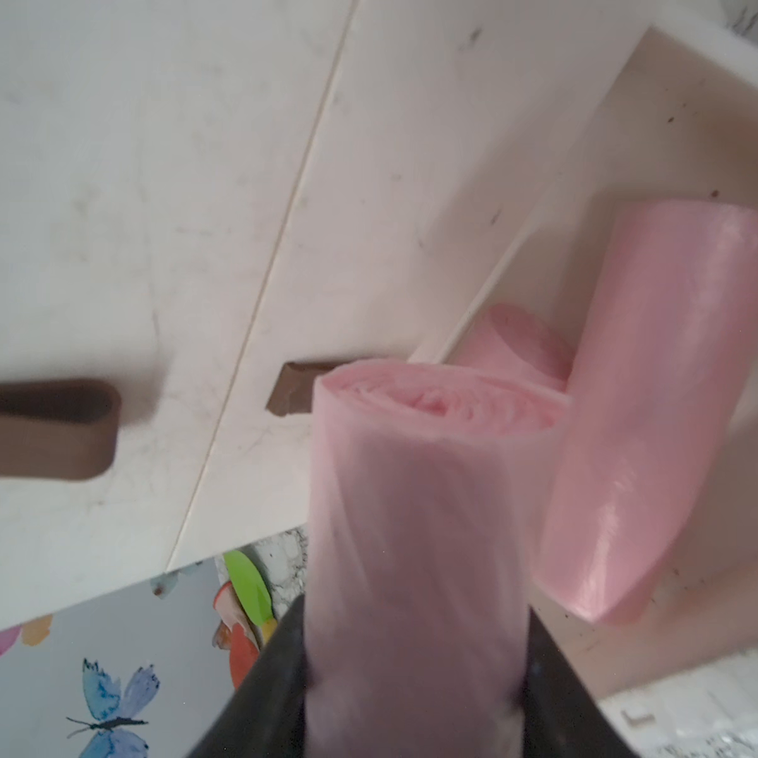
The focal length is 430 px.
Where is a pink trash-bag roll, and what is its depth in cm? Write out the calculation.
Location: (698, 261)
Edges: (571, 612), (718, 203)
Apparent size = √((718 − 571)² + (612 − 203)²) = 435 px
Real size ≈ 13.0 cm
Distance = focal length × real size / apparent size = 430 × 13.0 / 435 = 12.9 cm
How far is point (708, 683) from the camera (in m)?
0.106
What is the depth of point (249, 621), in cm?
50.7
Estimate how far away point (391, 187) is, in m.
0.098
